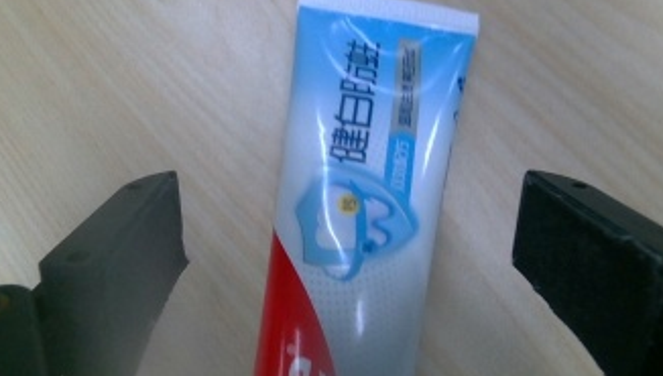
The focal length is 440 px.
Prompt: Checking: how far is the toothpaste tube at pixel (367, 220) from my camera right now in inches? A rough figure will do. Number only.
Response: 5

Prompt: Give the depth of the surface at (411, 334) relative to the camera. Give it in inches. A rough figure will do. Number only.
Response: 5

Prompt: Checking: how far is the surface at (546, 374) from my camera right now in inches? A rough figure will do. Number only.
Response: 5

